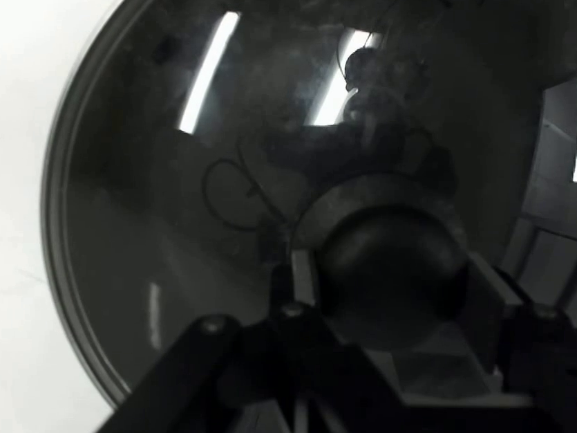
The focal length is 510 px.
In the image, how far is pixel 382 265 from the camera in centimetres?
15.2

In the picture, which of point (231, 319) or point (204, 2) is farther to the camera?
point (204, 2)

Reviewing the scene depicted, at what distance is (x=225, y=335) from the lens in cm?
11.3

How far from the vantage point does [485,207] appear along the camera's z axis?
0.213m

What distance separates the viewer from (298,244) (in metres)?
0.170

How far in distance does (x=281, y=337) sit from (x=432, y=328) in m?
0.062

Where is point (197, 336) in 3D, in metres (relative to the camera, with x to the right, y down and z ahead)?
(-0.020, 0.027, 0.113)

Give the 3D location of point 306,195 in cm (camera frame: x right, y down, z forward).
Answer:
(0.7, -0.8, 20.6)

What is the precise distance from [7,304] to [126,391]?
0.158m

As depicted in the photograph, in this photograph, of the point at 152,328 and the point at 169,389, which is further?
the point at 152,328

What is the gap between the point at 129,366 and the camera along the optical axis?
0.691 feet

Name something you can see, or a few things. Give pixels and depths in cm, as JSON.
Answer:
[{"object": "lid", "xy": [157, 205], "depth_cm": 20.9}]

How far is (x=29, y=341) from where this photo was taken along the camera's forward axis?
325 mm

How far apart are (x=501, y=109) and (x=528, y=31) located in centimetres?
3.0

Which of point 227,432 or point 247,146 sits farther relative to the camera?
point 247,146

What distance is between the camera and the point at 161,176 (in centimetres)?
20.7

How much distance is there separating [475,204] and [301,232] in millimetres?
85

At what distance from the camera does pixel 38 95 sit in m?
0.294
